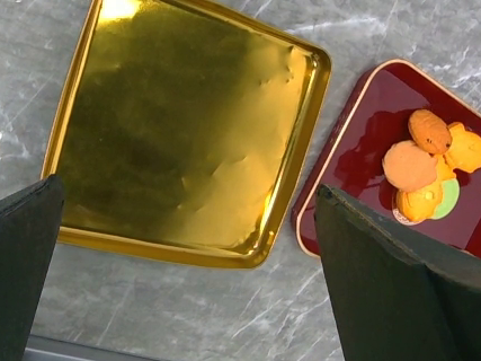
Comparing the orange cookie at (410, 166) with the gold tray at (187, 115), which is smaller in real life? The orange cookie.
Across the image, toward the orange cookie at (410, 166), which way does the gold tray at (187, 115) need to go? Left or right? Right.
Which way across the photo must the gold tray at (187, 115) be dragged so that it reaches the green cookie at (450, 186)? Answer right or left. Right.
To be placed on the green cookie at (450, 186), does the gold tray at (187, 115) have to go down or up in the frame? Down.
